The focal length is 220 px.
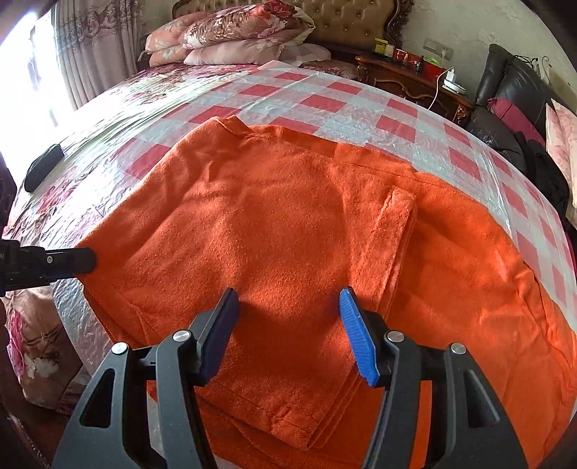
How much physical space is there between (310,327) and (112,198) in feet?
0.748

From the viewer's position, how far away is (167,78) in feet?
2.758

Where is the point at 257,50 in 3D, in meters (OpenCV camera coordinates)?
(-0.156, -0.912, 0.778)

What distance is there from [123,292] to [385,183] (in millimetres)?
201

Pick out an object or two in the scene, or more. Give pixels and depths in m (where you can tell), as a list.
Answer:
- wooden nightstand (407, 79): 0.683 m
- tufted headboard (353, 18)
- floral bedspread (119, 105)
- orange fleece pants (288, 231): 0.142 m

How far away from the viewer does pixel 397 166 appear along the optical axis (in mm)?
168

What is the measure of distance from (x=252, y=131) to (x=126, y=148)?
0.657 feet

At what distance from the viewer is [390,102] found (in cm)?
31.9

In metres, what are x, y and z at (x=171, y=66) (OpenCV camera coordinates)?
(-0.808, -1.183, 1.014)

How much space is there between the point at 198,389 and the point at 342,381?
2.88 inches

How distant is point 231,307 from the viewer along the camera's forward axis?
10.2 cm

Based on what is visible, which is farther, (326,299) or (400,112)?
(400,112)

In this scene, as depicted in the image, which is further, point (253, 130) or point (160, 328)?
point (253, 130)

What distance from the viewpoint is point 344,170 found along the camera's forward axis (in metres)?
0.159

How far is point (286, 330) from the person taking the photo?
0.110m

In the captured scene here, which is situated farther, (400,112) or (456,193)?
(400,112)

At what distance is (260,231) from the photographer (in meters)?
0.141

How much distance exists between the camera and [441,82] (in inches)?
26.79
